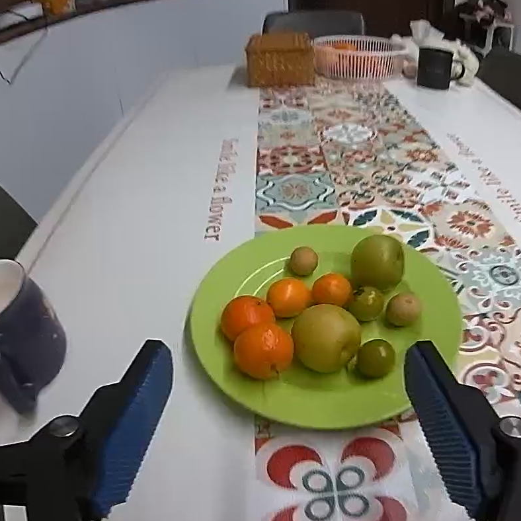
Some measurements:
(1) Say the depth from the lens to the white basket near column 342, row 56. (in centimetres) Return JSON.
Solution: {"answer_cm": 92.6}
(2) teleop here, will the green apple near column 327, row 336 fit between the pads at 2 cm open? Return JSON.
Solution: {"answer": false}
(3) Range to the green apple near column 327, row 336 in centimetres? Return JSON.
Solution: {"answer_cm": 27.1}
